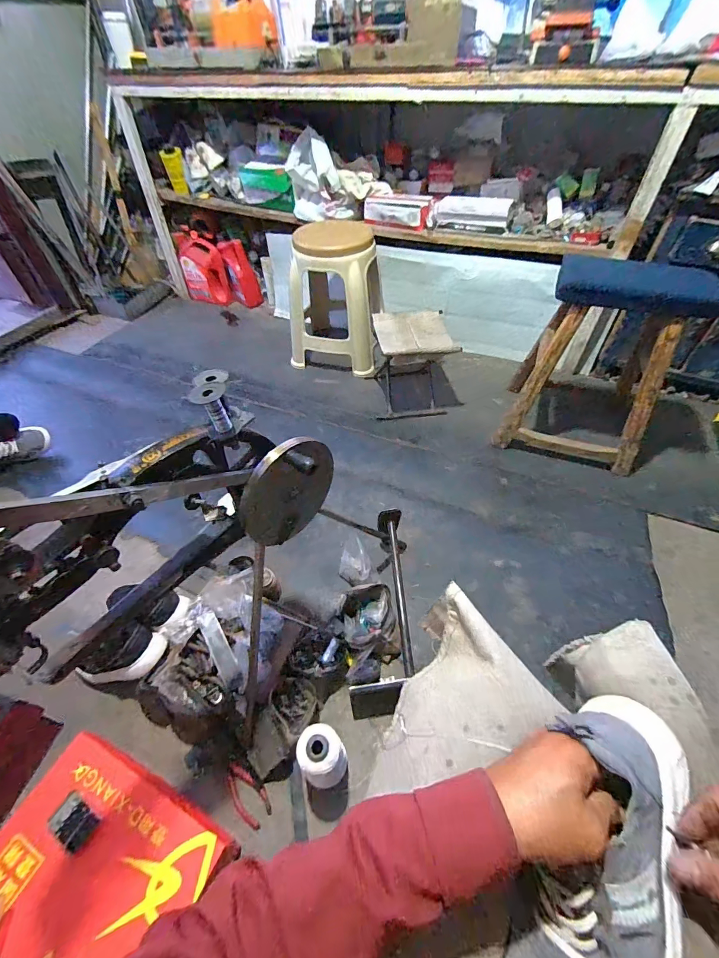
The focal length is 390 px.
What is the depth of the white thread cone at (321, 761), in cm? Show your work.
Opposite edges: (321, 722), (321, 790)
True span: about 10.9 cm
Apparent span = 790 - 722 = 68 px
Distance from the camera = focal length * true span / apparent span = 390 * 10.9 / 68 = 62.5 cm
